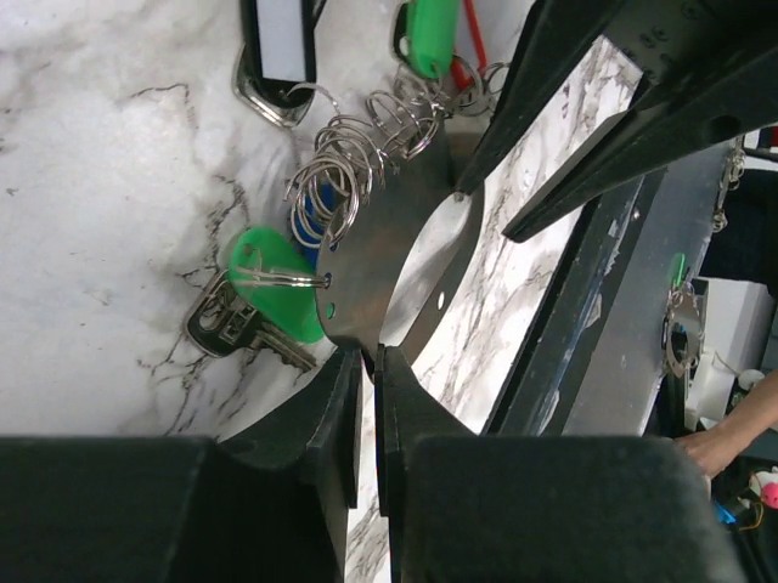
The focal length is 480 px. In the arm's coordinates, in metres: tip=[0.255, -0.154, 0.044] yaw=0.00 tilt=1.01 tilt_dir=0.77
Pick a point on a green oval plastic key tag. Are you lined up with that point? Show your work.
Green oval plastic key tag: at (263, 249)
Going straight down, the gripper lands at: (319, 340)
Offset right in the image ≈ -0.021 m
Offset up in the image ≈ 0.034 m
Image right, in the arm's axes = (cos(yaw), sin(yaw)) = (cos(0.00), sin(0.00)) = (1.000, 0.000)
Image up, in the arm's axes = (-sin(yaw), cos(yaw)) = (0.000, 1.000)
Move = offset right · image right + offset up · image up = -0.021 · (1.000, 0.000) + 0.034 · (0.000, 1.000) = (-0.021, 0.034) m
Target = tip + move = (0.255, -0.154) + (-0.021, 0.034) = (0.234, -0.120) m
Length of the move = √((-0.021)² + 0.034²) = 0.040 m
Lined up (within 0.02 m)? 0.040 ≥ 0.02, so no
